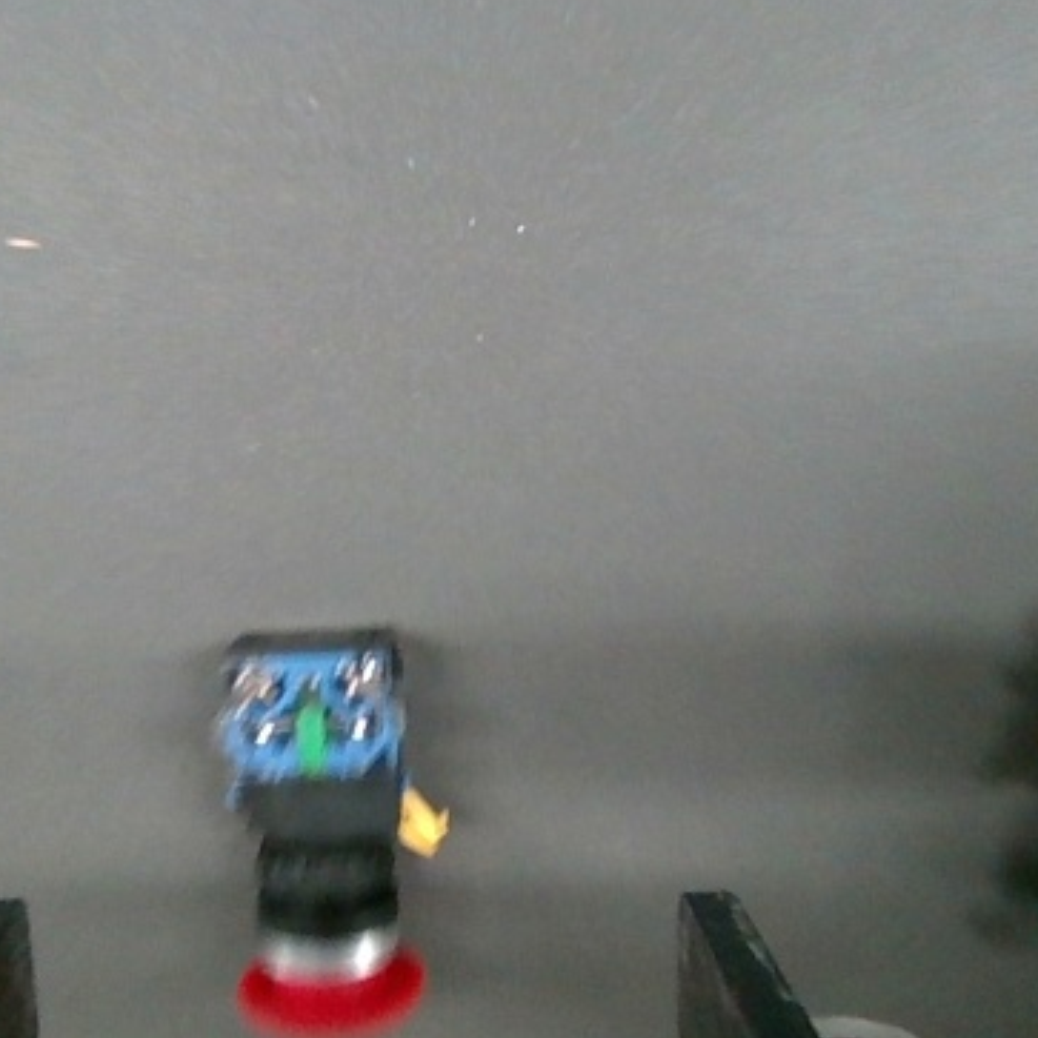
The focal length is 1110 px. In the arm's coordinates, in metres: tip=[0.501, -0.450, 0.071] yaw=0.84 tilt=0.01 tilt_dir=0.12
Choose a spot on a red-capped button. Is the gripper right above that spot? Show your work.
Red-capped button: at (318, 822)
Going straight down, the gripper lands at: (374, 840)
Offset right in the picture ≈ -0.011 m
Offset up in the picture ≈ 0.005 m
Picture right, in the arm's axes = (cos(yaw), sin(yaw)) = (cos(0.84), sin(0.84)) = (0.667, 0.745)
Picture up, in the arm's axes = (-sin(yaw), cos(yaw)) = (-0.745, 0.667)
Move = offset right × picture right + offset up × picture up = -0.011 × (0.667, 0.745) + 0.005 × (-0.745, 0.667) = (-0.011, -0.005) m
Target = tip + move = (0.501, -0.450) + (-0.011, -0.005) = (0.490, -0.455) m
Length of the move = √((-0.011)² + (-0.005)²) = 0.012 m
Lined up (within 0.02 m)? 0.012 < 0.02, so yes
